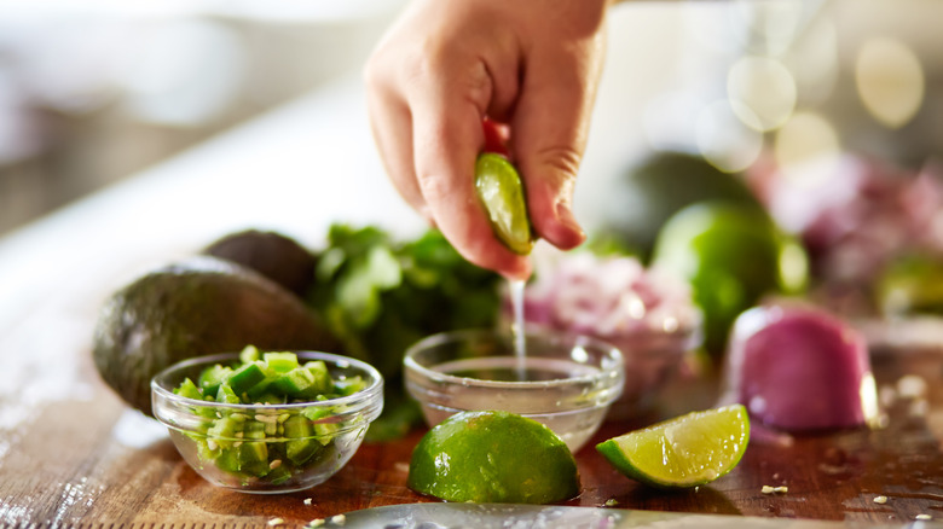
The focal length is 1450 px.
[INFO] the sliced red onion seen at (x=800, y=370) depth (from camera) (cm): 57.5
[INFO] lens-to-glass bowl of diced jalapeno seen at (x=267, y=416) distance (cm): 46.1
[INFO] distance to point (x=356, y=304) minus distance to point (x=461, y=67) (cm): 10.0
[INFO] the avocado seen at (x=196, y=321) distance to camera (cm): 52.9
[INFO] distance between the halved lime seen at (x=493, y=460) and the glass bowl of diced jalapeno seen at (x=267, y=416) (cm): 7.4
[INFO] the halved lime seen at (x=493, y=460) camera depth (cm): 46.5
